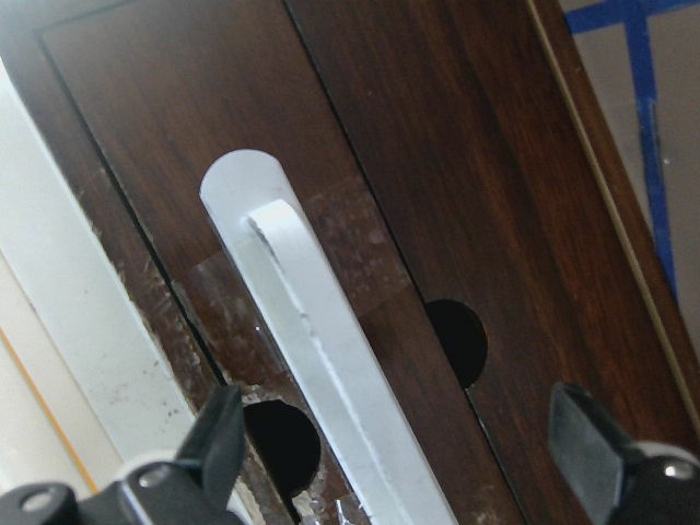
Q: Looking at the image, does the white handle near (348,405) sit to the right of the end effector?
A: no
